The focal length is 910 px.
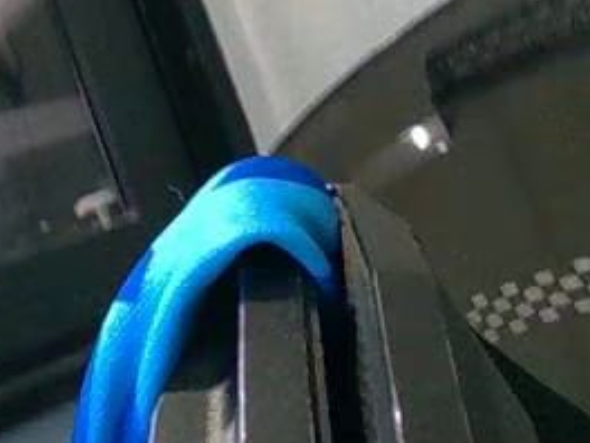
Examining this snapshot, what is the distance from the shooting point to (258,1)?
758mm

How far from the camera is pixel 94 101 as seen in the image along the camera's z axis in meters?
0.743

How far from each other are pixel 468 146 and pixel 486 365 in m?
0.346

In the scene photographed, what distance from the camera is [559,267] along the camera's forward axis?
419 mm

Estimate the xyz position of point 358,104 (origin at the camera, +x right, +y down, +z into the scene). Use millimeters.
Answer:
(31, -59, 450)

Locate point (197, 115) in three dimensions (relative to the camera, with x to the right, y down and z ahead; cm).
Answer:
(-8.3, -9.1, 76.4)

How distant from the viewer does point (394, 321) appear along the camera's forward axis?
0.081 meters

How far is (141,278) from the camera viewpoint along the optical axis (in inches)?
3.43

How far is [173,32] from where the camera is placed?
0.770m

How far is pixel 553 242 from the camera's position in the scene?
0.417 metres

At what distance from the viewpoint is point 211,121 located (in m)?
0.758

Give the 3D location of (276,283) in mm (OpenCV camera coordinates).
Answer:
(-2, 5, 84)

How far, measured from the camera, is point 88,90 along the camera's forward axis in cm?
74.2
